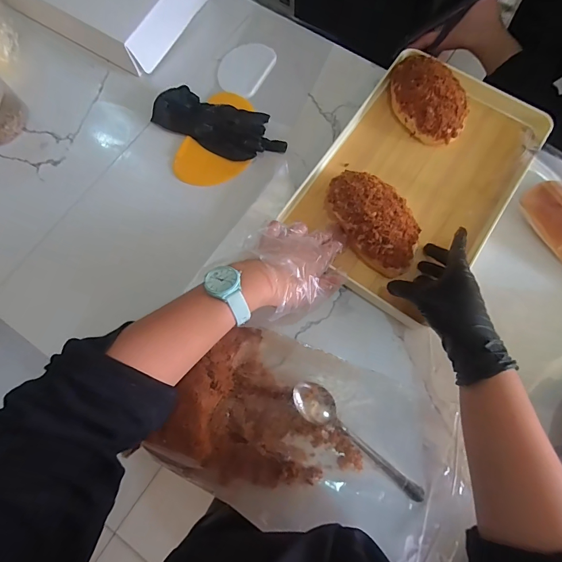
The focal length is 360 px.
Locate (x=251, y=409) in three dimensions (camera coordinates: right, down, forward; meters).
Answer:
(-0.033, 0.145, 0.404)

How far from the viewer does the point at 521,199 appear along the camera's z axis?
45.3 cm

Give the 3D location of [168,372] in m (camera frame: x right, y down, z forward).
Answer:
(-0.095, 0.077, 0.303)

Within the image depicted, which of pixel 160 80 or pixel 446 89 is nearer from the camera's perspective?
pixel 446 89

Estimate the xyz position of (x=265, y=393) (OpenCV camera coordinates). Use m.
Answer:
(-0.018, 0.131, 0.414)

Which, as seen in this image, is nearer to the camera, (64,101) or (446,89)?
(446,89)

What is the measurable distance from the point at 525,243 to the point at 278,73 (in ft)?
1.37

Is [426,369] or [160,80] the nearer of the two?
[426,369]

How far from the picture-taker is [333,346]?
435 millimetres

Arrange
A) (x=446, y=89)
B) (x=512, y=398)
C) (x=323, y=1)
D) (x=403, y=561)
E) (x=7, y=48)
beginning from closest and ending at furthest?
(x=512, y=398) → (x=403, y=561) → (x=446, y=89) → (x=7, y=48) → (x=323, y=1)

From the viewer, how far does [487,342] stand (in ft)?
1.01

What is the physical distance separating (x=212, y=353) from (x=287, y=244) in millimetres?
137

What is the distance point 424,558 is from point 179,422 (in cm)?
27.3

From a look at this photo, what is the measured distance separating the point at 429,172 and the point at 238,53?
342 millimetres

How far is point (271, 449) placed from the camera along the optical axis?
39.3cm

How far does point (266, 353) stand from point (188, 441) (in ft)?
0.41

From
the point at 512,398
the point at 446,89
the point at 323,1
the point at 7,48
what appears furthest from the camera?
the point at 323,1

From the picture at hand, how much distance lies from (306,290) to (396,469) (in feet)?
0.72

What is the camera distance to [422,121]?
474 mm

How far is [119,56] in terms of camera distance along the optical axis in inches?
21.49

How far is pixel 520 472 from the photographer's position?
27.6 cm

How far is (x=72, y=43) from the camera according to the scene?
55.1 centimetres

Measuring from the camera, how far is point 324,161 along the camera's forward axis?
1.556 ft
